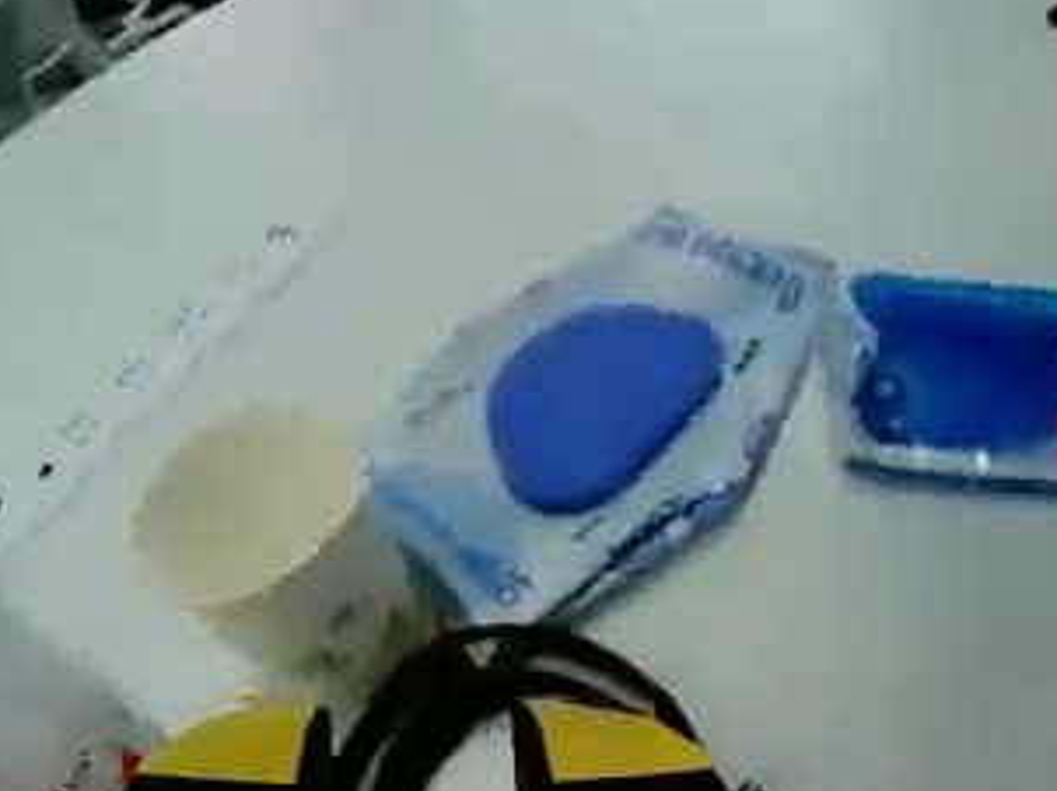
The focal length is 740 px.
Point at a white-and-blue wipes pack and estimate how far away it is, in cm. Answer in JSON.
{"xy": [603, 407], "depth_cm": 28.4}
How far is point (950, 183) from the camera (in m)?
0.358
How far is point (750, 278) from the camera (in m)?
0.318
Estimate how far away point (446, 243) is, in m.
0.410
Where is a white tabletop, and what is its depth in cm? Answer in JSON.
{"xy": [768, 64], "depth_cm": 49.3}
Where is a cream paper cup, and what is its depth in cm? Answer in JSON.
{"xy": [260, 519], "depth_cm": 19.7}
